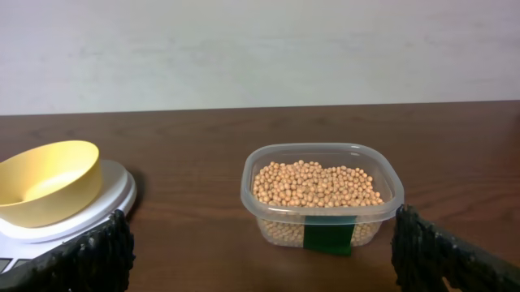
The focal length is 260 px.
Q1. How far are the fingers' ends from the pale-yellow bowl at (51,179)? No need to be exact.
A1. 36 centimetres

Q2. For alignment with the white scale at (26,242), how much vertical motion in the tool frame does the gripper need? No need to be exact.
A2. down by 14 centimetres

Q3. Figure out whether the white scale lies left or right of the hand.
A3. left

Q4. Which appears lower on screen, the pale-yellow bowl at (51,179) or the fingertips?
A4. the fingertips

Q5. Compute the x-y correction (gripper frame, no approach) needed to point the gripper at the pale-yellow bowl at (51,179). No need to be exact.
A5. left by 27 centimetres, then down by 11 centimetres

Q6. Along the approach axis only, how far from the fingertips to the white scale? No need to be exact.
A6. 13 centimetres

